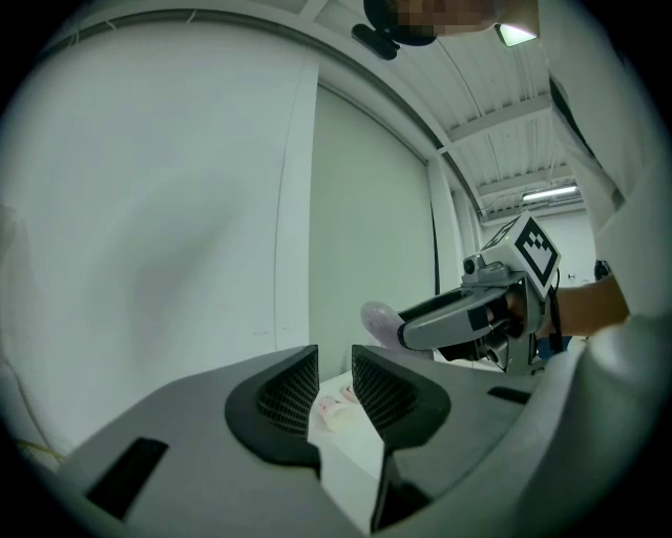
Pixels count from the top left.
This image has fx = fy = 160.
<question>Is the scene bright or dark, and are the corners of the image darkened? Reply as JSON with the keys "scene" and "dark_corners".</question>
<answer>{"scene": "bright", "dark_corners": true}</answer>
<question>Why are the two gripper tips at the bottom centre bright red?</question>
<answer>They aren't red; the gripper tips at the bottom centre are black.</answer>
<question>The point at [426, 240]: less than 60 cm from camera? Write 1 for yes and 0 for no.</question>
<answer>0</answer>
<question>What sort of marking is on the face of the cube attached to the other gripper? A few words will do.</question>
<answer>A black-and-white square fiducial pattern</answer>
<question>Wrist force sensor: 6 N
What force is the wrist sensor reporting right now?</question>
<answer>The wrist force sensor is reporting 6 N.</answer>
